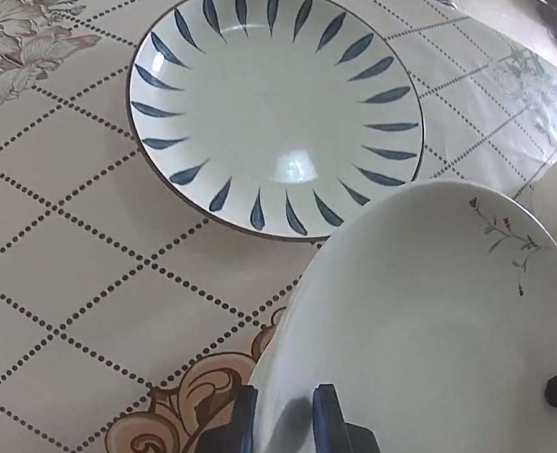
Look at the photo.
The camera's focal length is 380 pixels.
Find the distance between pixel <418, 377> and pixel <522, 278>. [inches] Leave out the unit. 3.2
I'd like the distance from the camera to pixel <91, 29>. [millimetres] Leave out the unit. 216
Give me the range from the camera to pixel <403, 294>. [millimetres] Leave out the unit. 150
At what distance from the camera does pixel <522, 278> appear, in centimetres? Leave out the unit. 16.8
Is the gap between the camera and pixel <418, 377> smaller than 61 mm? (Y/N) N
